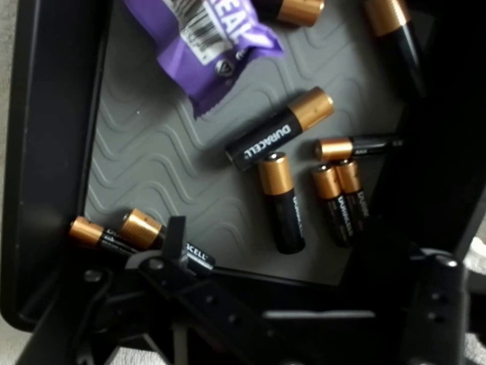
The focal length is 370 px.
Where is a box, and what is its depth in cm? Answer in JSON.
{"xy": [46, 152], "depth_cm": 13.6}
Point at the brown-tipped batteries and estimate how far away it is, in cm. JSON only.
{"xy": [279, 130], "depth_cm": 15.7}
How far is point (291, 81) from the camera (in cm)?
16.5
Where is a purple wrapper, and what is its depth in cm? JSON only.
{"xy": [206, 61], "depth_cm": 13.6}
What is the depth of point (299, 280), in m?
0.195
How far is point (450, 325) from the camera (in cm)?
8.3
